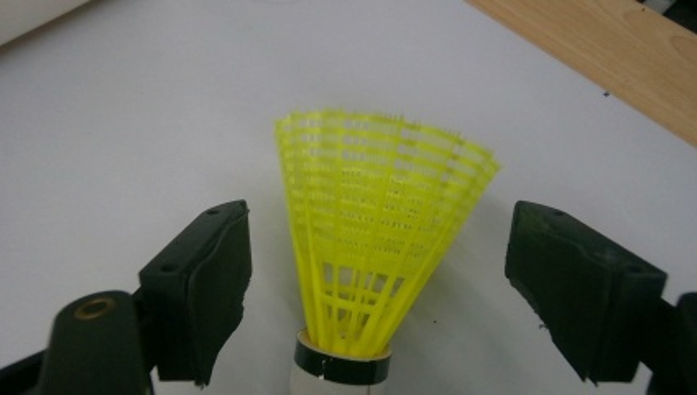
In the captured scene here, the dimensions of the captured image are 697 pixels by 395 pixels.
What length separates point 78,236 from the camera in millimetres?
125

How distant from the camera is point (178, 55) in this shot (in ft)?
0.517

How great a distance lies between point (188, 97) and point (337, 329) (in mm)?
115

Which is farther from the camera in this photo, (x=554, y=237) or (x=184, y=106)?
(x=184, y=106)

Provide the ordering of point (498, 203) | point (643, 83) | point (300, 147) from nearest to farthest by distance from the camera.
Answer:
point (300, 147), point (498, 203), point (643, 83)

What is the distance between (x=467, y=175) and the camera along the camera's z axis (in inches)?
3.36

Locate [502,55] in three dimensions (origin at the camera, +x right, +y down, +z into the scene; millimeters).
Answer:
(72, -66, 166)

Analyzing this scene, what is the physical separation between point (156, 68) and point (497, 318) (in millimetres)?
169

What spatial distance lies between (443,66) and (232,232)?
12.6cm

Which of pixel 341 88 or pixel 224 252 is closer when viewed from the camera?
pixel 224 252

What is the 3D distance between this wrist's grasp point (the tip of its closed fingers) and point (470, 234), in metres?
0.042

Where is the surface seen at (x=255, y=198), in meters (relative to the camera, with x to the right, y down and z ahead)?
(-0.034, 0.000, 0.134)

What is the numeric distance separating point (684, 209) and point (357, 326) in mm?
141

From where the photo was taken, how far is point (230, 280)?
7.9 centimetres

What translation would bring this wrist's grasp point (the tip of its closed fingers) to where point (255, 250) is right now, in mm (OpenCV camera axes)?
(-41, 12, 14)

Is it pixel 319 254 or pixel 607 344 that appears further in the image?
pixel 319 254

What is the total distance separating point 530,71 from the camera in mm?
163

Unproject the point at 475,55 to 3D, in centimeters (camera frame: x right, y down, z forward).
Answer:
(5.9, -6.6, 16.5)

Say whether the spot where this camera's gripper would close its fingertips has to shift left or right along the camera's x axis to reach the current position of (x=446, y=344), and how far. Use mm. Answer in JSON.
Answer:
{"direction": "right", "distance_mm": 24}

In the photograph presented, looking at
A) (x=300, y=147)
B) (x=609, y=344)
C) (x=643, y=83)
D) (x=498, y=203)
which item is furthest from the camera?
(x=643, y=83)

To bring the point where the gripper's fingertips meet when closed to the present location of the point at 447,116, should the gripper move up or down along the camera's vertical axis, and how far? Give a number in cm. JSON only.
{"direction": "up", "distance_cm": 4.1}

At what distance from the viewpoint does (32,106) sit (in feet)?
0.475

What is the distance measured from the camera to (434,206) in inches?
3.34

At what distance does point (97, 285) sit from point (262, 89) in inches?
3.75

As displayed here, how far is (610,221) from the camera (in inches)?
5.37

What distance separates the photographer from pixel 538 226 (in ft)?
0.274
